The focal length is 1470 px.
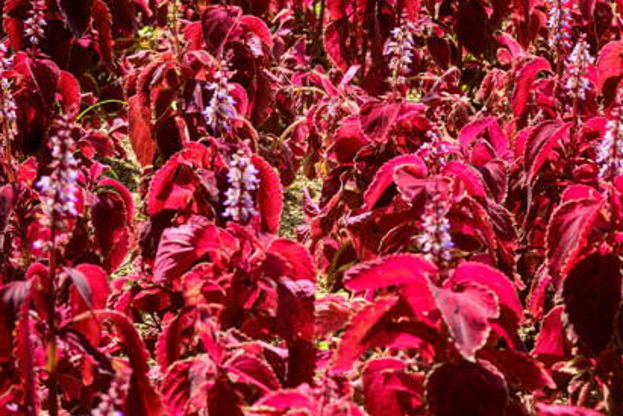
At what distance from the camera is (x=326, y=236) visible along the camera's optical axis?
330 centimetres

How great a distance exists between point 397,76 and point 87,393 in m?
1.63

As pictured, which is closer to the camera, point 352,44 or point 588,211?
point 588,211

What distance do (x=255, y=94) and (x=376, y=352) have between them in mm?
792

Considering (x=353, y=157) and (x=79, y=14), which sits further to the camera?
(x=79, y=14)

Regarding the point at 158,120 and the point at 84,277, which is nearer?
the point at 84,277

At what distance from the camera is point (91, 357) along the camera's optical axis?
2.26m

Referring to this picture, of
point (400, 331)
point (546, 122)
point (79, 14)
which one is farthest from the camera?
point (79, 14)

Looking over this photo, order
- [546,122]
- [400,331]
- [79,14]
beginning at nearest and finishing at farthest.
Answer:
[400,331]
[546,122]
[79,14]

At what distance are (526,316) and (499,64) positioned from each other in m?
1.54

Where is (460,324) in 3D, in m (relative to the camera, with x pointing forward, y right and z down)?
(1.95, 0.20, 0.15)

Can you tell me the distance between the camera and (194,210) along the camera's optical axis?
110 inches

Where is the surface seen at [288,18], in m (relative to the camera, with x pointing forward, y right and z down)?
(5.01, -0.08, -0.64)

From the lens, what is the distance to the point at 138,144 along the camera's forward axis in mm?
3480

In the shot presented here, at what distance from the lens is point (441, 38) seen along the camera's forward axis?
4.28m

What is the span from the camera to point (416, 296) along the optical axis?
6.92 feet

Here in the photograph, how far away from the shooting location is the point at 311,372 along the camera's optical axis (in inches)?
91.9

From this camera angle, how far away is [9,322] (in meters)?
2.20

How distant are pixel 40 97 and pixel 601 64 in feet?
4.46

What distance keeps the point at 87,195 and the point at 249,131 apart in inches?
22.4

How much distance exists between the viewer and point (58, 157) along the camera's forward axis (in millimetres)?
2185

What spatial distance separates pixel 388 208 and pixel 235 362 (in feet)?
2.27

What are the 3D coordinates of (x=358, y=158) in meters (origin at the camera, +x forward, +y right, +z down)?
(3.19, 0.10, -0.11)
